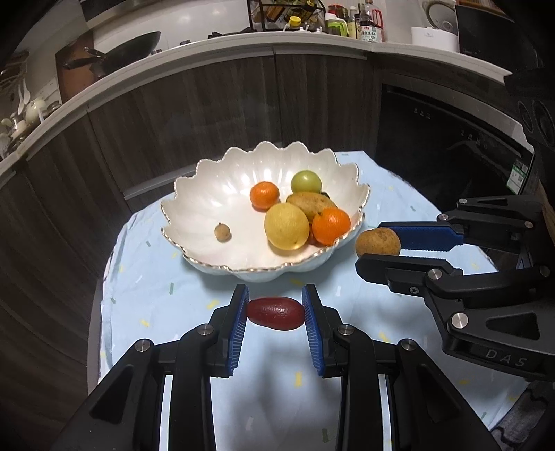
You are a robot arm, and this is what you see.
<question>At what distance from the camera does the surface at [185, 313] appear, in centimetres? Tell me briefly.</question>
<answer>22.0 cm.</answer>
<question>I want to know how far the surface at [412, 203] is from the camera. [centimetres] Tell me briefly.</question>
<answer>About 31.1 cm.</answer>
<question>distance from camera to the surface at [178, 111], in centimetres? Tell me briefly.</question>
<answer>Depth: 49.5 cm.</answer>
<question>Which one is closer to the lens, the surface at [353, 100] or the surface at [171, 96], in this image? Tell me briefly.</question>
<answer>The surface at [171, 96] is nearer the lens.</answer>
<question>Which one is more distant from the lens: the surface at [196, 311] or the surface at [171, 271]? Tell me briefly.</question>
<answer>The surface at [171, 271].</answer>
